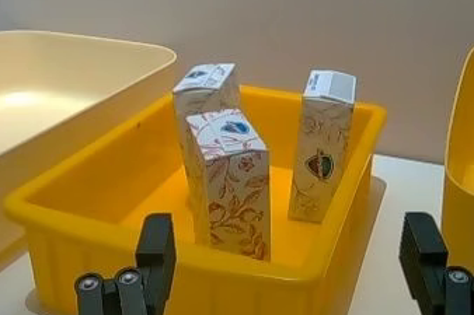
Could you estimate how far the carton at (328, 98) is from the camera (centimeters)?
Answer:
37.2 cm
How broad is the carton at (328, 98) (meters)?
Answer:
0.033 m
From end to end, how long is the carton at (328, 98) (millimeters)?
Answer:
112 mm
